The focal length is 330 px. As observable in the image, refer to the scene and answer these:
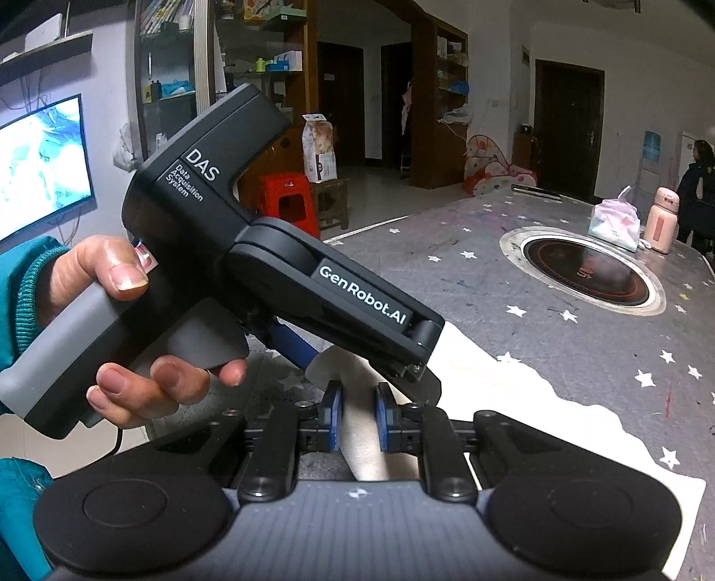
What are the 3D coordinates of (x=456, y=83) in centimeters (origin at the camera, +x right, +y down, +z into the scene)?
(123.2, -279.7, 328.0)

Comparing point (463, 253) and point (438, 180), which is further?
point (438, 180)

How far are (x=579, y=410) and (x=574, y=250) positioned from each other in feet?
1.42

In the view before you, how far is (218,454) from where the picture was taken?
0.07 metres

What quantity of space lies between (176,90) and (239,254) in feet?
5.70

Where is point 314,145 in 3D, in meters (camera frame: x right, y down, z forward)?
(-0.285, -1.097, 2.028)

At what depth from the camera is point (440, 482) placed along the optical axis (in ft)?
0.19

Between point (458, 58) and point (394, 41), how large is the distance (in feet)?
3.83

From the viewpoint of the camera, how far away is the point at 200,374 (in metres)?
0.13

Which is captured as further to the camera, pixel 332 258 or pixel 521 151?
pixel 521 151

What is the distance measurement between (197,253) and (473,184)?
153.38 inches

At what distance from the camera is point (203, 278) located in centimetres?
12.9

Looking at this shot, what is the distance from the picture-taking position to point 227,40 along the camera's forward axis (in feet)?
5.39

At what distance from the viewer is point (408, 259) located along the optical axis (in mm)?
449

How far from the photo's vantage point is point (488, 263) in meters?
0.44

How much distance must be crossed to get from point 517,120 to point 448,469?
468.2 centimetres

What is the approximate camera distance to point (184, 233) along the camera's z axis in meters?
0.11

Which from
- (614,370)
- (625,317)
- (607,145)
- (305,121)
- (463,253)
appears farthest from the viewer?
(607,145)

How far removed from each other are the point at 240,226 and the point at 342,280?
0.04 m

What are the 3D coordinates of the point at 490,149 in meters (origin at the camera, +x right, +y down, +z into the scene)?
(1.673, -2.017, 3.590)

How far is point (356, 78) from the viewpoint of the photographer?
160.63 inches

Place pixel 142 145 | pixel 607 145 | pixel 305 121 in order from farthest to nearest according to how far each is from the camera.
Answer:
pixel 607 145 > pixel 305 121 > pixel 142 145

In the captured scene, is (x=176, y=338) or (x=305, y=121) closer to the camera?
(x=176, y=338)
